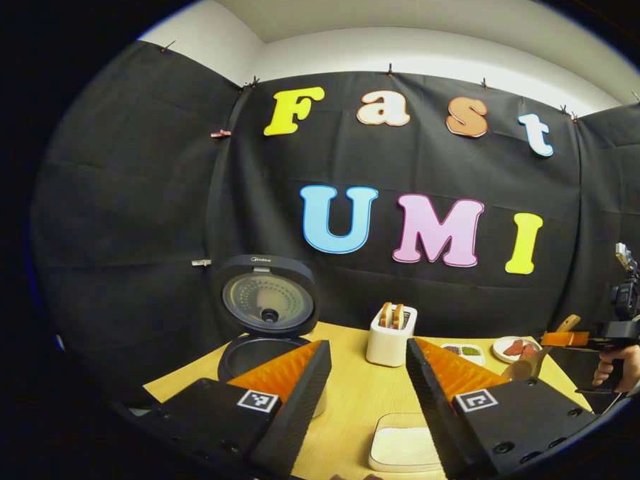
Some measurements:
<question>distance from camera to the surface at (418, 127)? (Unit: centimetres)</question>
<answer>81.4 centimeters</answer>
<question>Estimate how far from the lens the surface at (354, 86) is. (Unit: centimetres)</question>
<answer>89.6 centimeters</answer>
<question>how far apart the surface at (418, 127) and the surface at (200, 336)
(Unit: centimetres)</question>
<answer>153.4 centimeters</answer>
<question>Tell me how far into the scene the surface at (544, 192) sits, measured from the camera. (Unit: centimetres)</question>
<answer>61.8 centimeters</answer>
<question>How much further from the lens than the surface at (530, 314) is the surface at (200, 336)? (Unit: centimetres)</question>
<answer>30.2 centimeters</answer>
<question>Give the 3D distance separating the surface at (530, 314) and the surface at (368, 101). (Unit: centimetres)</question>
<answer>140.0 centimeters</answer>
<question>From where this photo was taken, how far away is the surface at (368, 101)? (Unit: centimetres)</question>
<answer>87.7 centimeters</answer>
